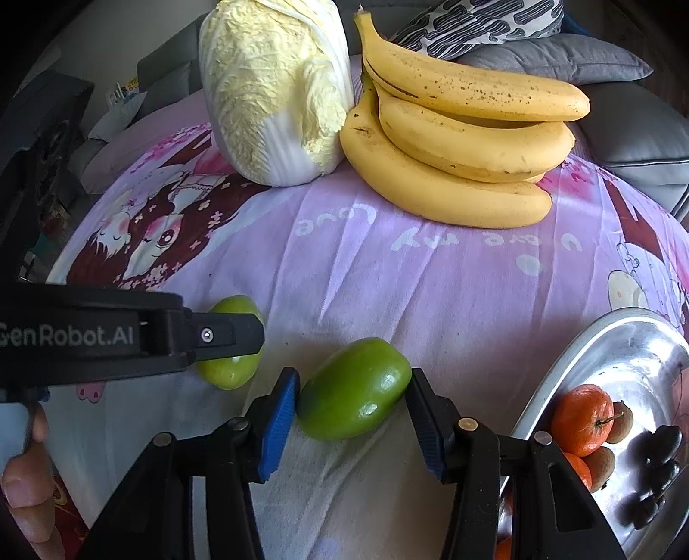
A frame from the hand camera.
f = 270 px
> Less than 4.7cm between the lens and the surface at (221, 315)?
No.
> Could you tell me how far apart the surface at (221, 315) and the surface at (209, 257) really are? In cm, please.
11cm.
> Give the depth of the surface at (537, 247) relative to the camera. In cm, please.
15cm.
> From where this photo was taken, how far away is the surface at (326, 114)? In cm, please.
11cm.
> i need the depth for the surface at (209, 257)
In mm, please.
181mm.
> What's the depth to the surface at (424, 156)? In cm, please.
14cm.
